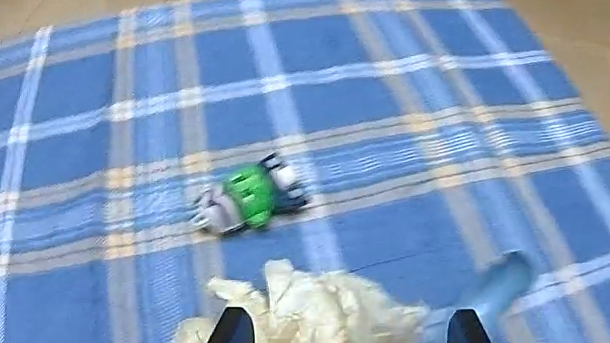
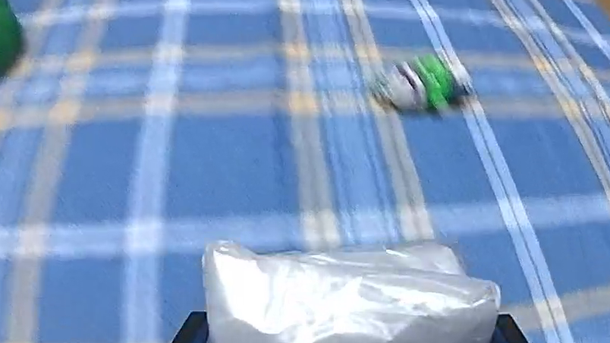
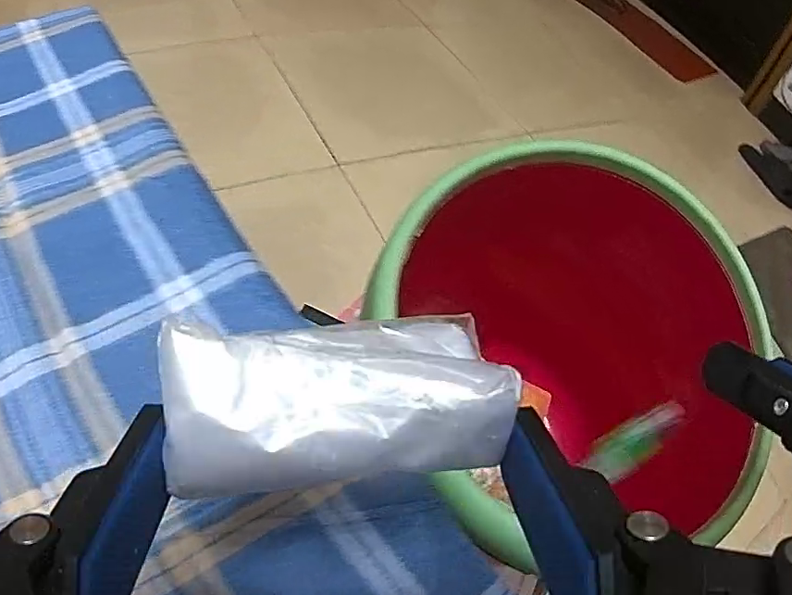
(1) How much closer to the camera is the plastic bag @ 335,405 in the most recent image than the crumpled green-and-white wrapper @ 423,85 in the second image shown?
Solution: 108 millimeters
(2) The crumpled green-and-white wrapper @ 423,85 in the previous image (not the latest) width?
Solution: ~28 millimeters
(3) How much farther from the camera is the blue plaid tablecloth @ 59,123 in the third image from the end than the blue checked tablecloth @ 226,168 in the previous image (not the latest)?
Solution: 37 millimeters
